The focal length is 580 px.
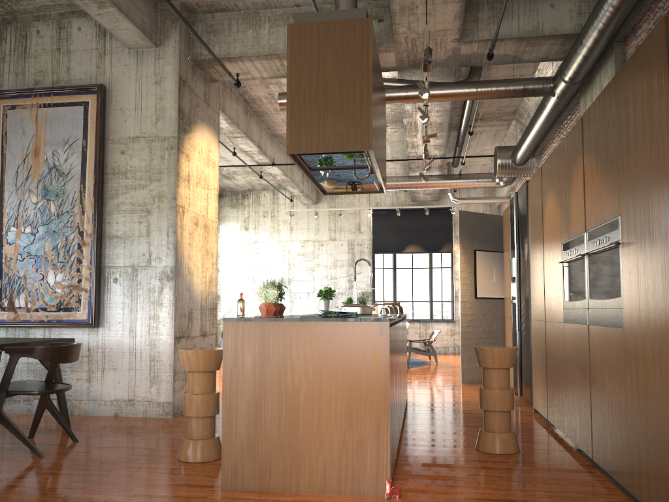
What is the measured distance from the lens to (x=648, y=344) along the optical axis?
11.8ft

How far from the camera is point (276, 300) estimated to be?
4972 mm

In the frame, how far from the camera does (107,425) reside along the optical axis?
665 cm

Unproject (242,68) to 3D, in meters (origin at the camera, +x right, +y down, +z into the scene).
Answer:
(-1.28, -2.79, 8.03)

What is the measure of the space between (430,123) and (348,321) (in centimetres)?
708

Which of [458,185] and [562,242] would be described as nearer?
[562,242]

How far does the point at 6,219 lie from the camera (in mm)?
7549

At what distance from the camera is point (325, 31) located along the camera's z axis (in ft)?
14.6

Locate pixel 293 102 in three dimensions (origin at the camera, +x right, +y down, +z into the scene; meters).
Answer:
(-0.32, -1.28, 4.45)

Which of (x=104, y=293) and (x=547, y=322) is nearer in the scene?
(x=547, y=322)

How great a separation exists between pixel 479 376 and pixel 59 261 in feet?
23.6

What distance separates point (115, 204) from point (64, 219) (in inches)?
27.2

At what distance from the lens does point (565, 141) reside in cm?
562

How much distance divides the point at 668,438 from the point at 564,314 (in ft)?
8.15

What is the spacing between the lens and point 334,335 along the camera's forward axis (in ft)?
13.8

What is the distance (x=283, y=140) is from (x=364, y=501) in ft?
35.0

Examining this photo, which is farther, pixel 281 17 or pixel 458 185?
pixel 458 185

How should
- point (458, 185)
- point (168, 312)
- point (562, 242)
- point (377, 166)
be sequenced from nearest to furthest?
point (377, 166) < point (562, 242) < point (168, 312) < point (458, 185)

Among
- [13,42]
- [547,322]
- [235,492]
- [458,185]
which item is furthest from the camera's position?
[458,185]

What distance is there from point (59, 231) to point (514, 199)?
6.30 meters

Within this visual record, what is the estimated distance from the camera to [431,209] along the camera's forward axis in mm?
17783

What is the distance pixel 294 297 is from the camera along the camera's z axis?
18.4m

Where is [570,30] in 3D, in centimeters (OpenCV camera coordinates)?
(286, -290, 703)
